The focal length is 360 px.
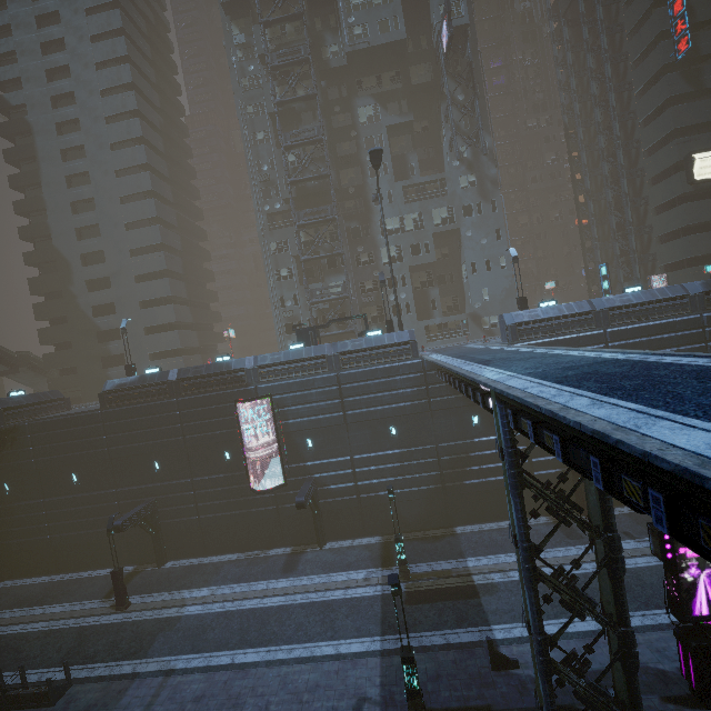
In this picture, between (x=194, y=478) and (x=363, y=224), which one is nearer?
(x=194, y=478)

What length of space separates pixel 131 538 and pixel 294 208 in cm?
3239

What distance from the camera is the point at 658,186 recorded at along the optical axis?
35938 millimetres

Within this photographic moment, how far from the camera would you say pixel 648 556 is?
19016mm

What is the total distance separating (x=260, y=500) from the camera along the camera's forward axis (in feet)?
84.4

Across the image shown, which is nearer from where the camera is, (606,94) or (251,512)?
(251,512)

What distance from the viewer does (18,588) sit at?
26.4 metres

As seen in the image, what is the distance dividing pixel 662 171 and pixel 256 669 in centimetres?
5157

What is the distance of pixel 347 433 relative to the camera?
25.2 meters

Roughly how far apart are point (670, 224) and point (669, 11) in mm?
18659

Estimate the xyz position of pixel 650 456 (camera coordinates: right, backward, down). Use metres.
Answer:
(2.98, -3.60, 1.02)

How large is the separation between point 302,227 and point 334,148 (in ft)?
32.2

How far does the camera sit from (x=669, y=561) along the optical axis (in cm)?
1162

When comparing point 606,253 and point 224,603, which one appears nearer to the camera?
point 224,603

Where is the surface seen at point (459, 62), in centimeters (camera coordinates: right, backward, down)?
(1079, -3694, -3042)

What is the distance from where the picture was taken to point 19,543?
1078 inches

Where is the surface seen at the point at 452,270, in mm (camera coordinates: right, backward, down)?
(11544, -42219, -10093)

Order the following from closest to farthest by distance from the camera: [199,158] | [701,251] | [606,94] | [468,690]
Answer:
[468,690] → [701,251] → [606,94] → [199,158]

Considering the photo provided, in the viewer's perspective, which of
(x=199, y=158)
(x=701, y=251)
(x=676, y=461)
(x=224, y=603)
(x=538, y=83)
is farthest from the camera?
(x=199, y=158)

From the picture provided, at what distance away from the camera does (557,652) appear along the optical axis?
14.5 m

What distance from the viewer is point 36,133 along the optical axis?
134 feet

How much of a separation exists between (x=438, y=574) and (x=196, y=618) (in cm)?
1387

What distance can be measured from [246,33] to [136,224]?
24.1 metres
